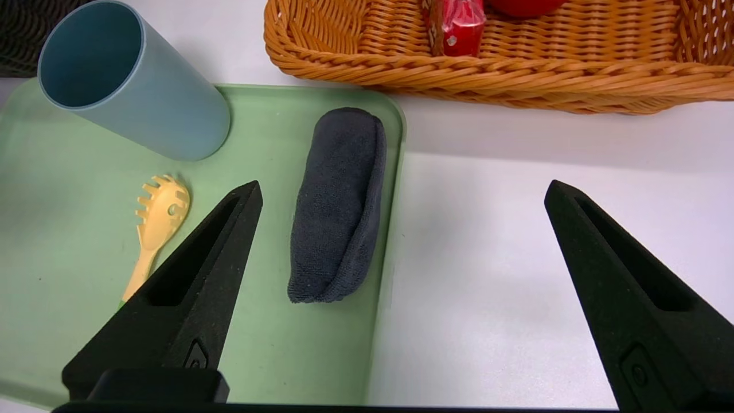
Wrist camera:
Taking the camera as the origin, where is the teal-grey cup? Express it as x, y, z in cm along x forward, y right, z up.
(22.3, -13.2, 6.5)
